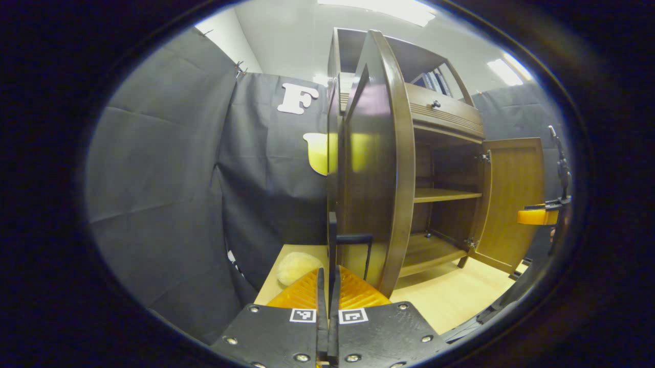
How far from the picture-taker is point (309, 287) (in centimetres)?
9.6

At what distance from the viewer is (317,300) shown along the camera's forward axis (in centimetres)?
7.9
